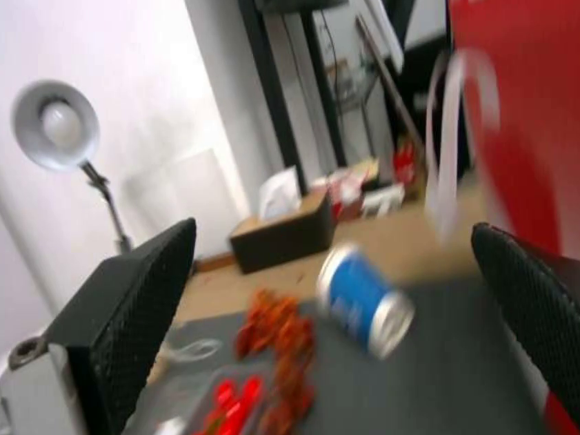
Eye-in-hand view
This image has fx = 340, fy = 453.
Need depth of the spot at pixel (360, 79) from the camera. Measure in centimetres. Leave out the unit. 208.6
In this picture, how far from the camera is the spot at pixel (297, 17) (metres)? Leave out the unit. 1.279
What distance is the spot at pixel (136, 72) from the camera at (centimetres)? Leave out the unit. 85.2
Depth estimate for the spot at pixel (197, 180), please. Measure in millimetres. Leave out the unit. 844
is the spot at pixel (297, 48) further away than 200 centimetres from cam no
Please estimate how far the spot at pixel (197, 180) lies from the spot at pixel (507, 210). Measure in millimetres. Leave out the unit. 712
